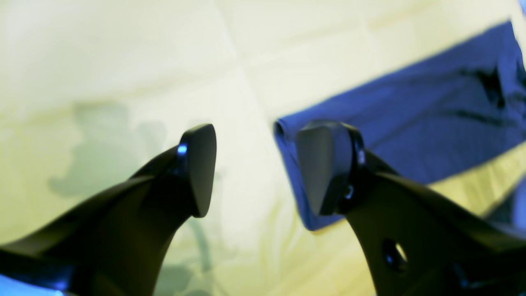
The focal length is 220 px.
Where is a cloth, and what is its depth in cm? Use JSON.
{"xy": [437, 115], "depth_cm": 38.1}
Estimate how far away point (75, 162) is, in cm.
24.2
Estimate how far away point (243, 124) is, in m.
0.294
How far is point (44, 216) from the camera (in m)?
0.229
